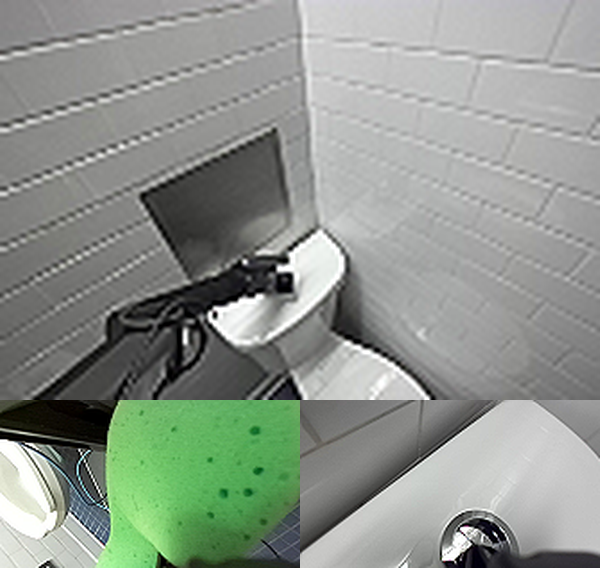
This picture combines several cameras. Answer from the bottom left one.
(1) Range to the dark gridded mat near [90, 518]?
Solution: 1026 mm
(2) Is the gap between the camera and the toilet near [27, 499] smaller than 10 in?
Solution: nope
